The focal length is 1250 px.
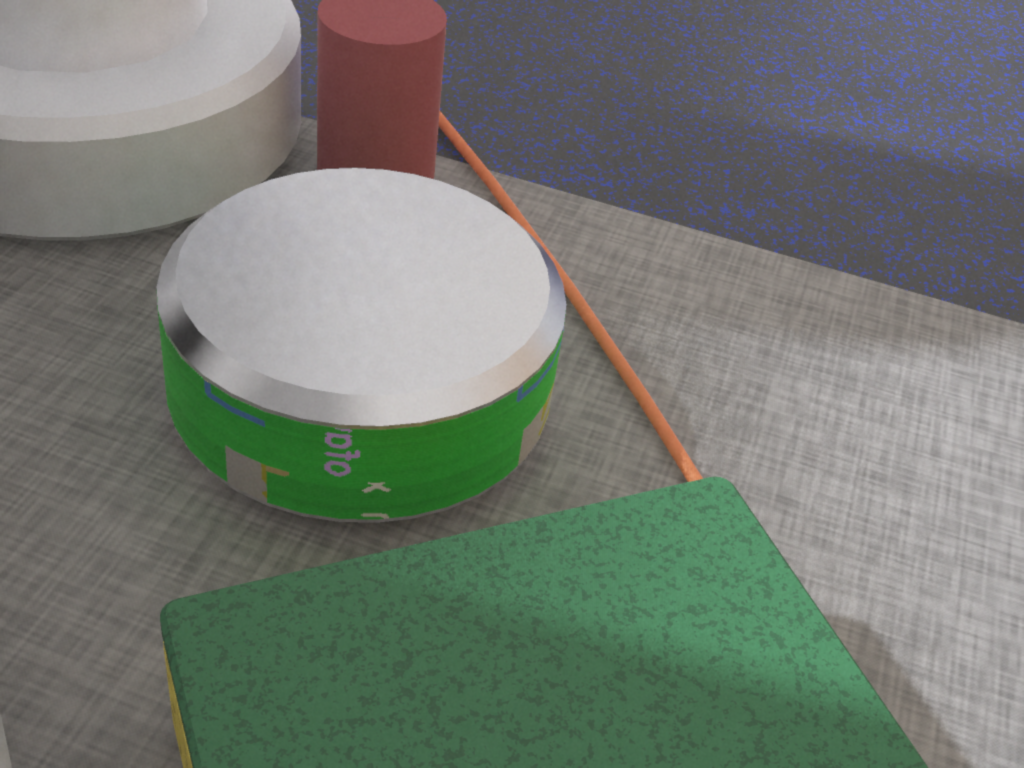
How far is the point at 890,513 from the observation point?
273 mm

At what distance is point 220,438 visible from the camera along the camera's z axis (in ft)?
0.80

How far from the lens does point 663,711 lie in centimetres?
19.2

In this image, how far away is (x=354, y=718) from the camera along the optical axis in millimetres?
185

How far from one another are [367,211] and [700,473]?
0.307 feet

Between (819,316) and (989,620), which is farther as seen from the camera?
(819,316)

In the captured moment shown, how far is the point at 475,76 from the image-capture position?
0.40m

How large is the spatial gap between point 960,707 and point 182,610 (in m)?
0.14

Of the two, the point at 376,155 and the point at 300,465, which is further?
the point at 376,155

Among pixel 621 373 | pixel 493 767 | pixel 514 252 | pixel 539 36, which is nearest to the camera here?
pixel 493 767

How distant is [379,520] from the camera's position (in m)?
0.25

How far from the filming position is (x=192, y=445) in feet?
0.84

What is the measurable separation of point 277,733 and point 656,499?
0.08 m

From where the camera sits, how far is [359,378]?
0.23m

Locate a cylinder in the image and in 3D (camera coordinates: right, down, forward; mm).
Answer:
(379,84), at (-33, -76, 316)

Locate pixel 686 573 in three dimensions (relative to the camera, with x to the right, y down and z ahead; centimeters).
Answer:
(3.0, 3.2, 21.3)

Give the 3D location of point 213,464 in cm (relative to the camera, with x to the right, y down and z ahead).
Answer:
(-6.0, 1.6, 25.2)

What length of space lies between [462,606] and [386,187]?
11.6 cm
